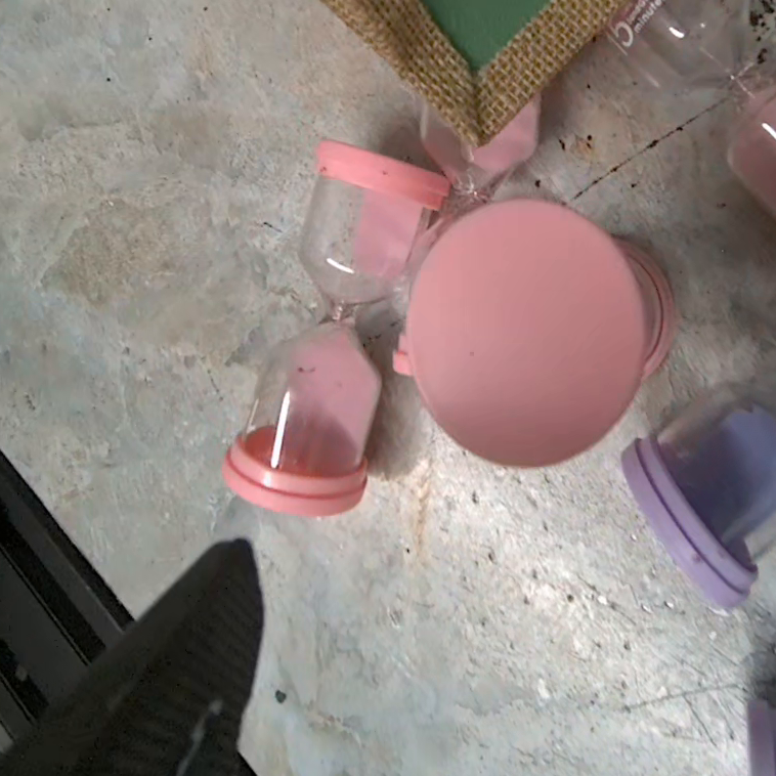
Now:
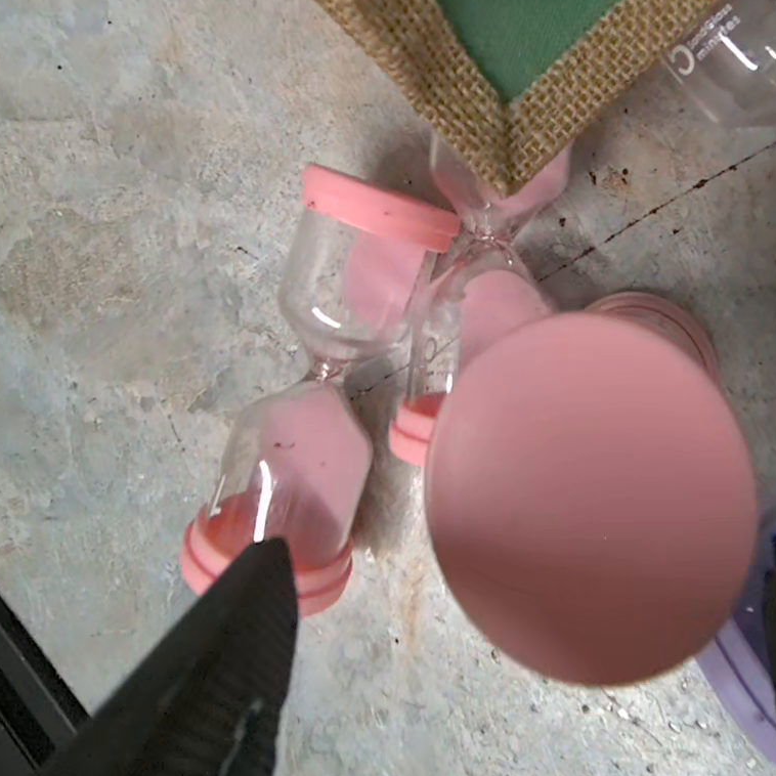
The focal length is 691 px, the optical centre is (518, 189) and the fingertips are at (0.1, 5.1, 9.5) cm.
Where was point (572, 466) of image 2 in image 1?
[512, 306]
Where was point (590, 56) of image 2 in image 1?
[542, 31]
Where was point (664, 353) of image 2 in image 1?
[589, 229]
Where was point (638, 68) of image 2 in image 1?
[582, 39]
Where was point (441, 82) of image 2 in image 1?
[420, 53]
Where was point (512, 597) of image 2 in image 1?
[473, 415]
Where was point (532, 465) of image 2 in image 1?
[484, 317]
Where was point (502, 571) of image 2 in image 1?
[465, 397]
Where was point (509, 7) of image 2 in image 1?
out of view
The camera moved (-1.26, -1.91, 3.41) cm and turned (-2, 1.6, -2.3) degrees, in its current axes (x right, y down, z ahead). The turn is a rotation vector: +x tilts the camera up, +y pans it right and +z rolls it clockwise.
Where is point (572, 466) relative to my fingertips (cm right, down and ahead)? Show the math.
Same point in image 1: (512, 306)
Lens distortion: small
With the camera's turn undone = (512, 306) rotated by (2, -1.6, 2.3) degrees = (489, 281)
Disparity in y = 281 - 466 = -185 px
Pixels from centre = 281 - 189 = 92 px
Depth = (focal length * move down - pixels from centre * move ahead) / disparity = (691 * (-1.91) - 92 * 3.41) / (-185) = (-1319.81 - 313.72) / (-185) = -1633.53 / (-185) = 8.8 cm
Right of the camera ~ 0.7 cm
Down from the camera ~ 3.3 cm
Offset = (right, down, depth) - fingertips = (0.7, 3.3, 8.8) - (0.1, 5.1, 9.5) = (0.6, -1.8, -0.7) cm
Between the fingers? no
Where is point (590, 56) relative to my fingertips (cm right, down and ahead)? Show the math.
Same point in image 1: (542, 31)
Lens distortion: small
With the camera's turn undone = (542, 31) rotated by (2, -1.6, 2.3) degrees = (530, 6)
Disparity in x = 530 - 590 = -60 px
Pixels from centre = 530 - 518 = 12 px
Depth = (focal length * move right - pixels from centre * move ahead) / disparity = (691 * (-1.26) - 12 * 3.41) / (-60) = (-870.66 - 40.92) / (-60) = -911.58 / (-60) = 15.2 cm
Right of the camera ~ 1.6 cm
Down from the camera ~ -2.7 cm
Offset = (right, down, depth) - fingertips = (1.6, -2.7, 15.2) - (0.1, 5.1, 9.5) = (1.5, -7.8, 5.7) cm
Between the fingers? no
